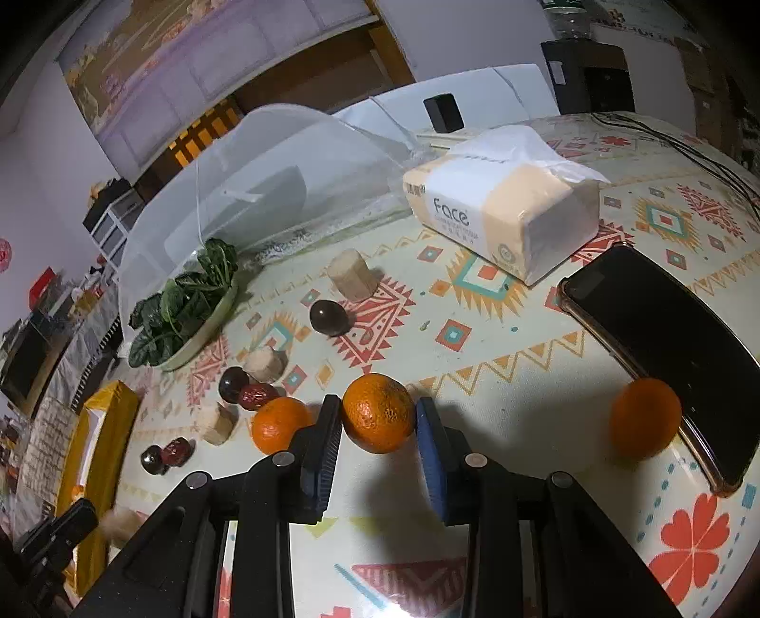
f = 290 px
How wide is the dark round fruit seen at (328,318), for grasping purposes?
Around 2.7 cm across.
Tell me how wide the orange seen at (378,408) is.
3.2 cm or so.
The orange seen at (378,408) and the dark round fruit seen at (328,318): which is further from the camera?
My answer is the dark round fruit.
